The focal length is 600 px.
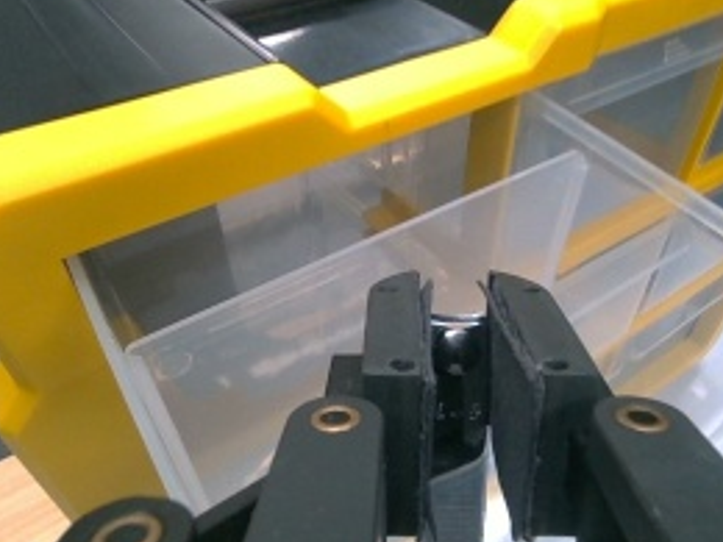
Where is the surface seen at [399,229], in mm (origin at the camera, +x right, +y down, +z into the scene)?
(8, -8, 122)

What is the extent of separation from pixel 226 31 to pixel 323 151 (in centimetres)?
4.0

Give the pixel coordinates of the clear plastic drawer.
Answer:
[582,290]

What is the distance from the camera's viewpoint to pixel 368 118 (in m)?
0.130

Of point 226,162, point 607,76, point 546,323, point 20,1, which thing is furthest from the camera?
point 607,76

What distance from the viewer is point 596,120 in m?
0.202

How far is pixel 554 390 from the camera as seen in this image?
2.92 inches

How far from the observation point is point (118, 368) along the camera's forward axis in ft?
0.328

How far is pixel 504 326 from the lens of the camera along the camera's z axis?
88 millimetres

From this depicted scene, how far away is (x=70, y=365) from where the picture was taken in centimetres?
12.1

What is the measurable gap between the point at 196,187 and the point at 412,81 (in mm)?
56

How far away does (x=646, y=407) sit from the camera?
7.0 cm

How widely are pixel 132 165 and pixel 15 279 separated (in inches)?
1.09

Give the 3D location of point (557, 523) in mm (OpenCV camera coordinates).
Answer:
(26, 34, 78)

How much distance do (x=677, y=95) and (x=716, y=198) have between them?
0.290 ft

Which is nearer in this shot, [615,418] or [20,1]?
[615,418]

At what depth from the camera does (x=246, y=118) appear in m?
0.114

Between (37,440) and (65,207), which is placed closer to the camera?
(65,207)
